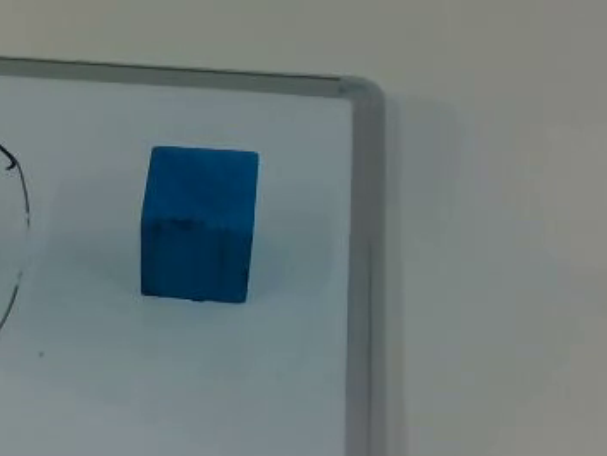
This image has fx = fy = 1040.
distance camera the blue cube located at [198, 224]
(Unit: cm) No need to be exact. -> 44 cm
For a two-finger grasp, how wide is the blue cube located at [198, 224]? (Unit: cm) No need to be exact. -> 5 cm
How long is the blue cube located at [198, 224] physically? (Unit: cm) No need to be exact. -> 7 cm
